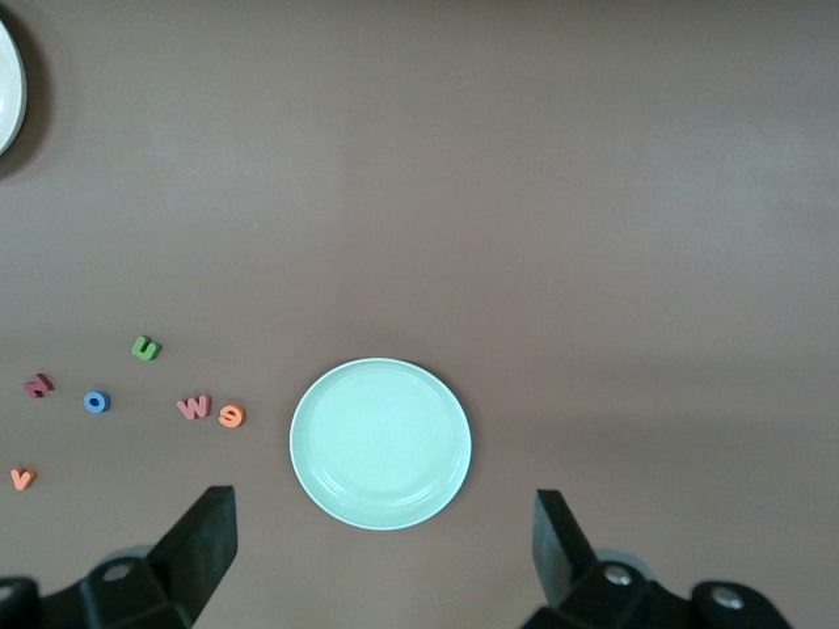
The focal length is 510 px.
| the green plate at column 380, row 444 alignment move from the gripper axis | 3.2 centimetres to the left; 13.1 centimetres down |
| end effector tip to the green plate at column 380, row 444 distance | 41.7 centimetres |
